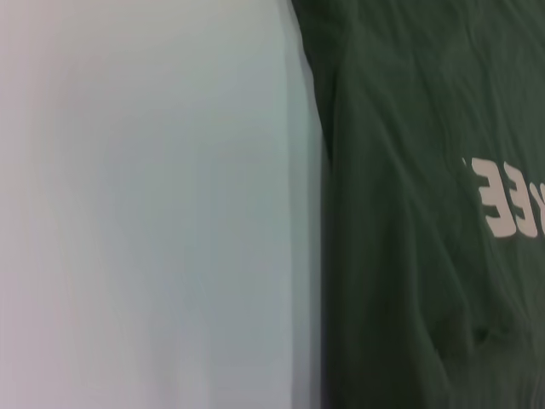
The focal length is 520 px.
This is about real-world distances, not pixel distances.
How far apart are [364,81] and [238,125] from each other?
88 mm

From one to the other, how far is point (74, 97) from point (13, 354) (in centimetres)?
8.4

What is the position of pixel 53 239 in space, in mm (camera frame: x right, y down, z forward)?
(-64, 9, 158)

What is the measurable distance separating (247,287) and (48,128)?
0.292 feet

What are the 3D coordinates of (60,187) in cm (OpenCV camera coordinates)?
(-6.5, -0.6, 16.3)

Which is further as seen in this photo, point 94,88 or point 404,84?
point 404,84

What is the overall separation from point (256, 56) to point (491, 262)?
0.183m

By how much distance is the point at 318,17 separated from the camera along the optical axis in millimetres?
270

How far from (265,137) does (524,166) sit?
0.254 m

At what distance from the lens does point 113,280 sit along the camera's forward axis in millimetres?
165

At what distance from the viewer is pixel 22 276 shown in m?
0.149

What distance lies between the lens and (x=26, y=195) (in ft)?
0.513

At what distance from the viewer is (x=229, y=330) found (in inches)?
7.37

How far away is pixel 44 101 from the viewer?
16.9cm

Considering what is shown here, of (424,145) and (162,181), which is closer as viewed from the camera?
(162,181)

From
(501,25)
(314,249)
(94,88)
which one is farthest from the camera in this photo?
(501,25)

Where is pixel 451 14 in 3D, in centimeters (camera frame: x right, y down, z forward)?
(13.6, -14.2, 38.6)

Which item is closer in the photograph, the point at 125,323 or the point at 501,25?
the point at 125,323

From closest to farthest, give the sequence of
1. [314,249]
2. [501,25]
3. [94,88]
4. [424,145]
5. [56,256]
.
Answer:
[56,256]
[94,88]
[314,249]
[424,145]
[501,25]

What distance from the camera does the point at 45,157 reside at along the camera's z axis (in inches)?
6.44

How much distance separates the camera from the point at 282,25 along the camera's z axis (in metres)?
0.263

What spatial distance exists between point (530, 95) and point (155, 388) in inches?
16.12

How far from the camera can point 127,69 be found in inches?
7.59
